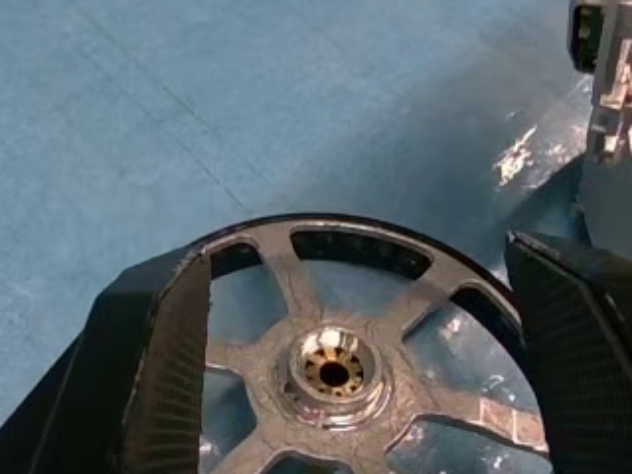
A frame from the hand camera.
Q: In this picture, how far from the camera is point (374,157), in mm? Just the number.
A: 190
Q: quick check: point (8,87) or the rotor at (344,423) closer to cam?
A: rotor at (344,423)
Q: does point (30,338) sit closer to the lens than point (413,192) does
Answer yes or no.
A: Yes.
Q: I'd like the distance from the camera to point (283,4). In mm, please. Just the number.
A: 208
